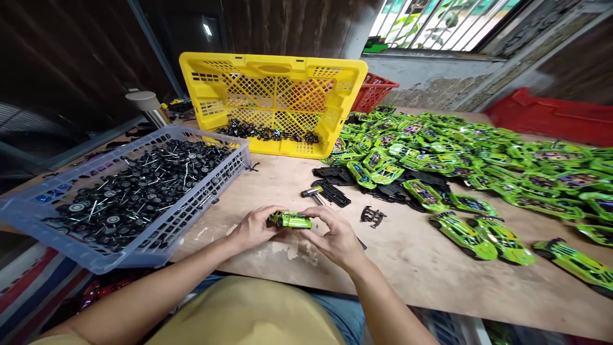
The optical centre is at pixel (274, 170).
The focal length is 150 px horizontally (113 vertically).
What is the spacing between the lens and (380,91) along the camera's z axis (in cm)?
72.6

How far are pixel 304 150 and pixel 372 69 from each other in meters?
1.89

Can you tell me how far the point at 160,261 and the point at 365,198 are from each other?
1.752 feet

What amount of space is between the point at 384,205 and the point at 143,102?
0.81 m

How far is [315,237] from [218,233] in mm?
234

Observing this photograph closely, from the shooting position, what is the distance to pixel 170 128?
1.574 ft

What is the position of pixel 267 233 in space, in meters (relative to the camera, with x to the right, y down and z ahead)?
(-0.013, 0.157, 0.278)

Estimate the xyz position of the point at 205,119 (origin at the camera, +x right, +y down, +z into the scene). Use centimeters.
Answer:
(-23.9, -23.5, 52.3)

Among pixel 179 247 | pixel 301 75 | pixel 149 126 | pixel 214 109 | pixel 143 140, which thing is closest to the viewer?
pixel 179 247

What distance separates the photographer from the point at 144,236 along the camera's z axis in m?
0.24

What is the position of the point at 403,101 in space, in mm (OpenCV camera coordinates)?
(1505, -1059, 1725)

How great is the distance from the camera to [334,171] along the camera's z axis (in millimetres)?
494

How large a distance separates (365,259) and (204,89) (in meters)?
0.67

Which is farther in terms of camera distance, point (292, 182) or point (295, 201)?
point (292, 182)

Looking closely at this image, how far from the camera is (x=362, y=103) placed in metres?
0.78

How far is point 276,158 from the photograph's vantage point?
22.07 inches

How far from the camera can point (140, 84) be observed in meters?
1.34

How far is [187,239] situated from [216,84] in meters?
0.63

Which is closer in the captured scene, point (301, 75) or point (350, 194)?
point (350, 194)

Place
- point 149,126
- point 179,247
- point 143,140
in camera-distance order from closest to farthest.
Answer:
point 179,247 < point 143,140 < point 149,126

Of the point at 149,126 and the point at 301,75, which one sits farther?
the point at 149,126

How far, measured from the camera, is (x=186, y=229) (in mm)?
343

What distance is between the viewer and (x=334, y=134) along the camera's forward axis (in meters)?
0.48
